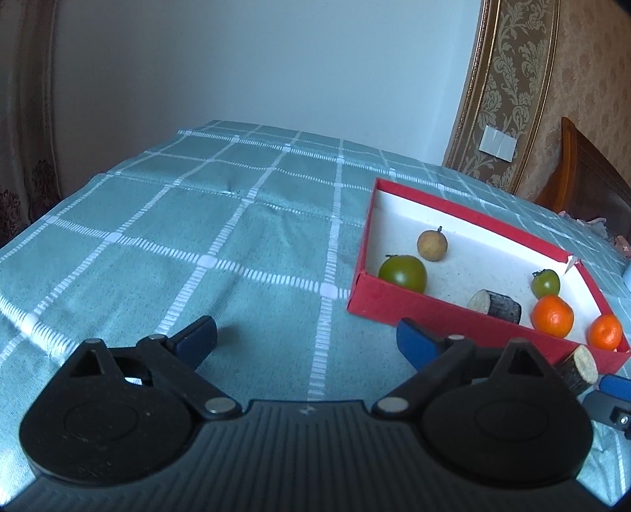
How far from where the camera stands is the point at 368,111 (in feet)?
2.530

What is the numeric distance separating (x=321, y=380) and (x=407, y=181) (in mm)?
395

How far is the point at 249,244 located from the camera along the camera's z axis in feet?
0.764

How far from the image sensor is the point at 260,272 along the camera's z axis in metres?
0.210

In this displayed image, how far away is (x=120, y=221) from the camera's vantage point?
225 mm

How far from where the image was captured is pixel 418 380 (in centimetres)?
7.0

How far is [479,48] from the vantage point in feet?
1.944

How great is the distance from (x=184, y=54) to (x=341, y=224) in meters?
0.688

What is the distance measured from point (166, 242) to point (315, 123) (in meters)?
0.675

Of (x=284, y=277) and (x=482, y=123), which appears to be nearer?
(x=284, y=277)

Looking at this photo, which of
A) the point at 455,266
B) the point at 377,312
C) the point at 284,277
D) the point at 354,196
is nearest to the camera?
the point at 377,312

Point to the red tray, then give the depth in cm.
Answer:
(433,309), 16.5 cm

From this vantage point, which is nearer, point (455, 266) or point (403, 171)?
point (455, 266)

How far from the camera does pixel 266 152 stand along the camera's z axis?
0.445m

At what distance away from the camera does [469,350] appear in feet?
0.272

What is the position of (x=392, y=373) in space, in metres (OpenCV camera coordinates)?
(0.050, 0.072, 0.155)

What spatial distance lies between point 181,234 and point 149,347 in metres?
0.158

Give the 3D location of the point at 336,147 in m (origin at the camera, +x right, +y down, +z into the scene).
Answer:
(0.058, -0.201, 0.554)
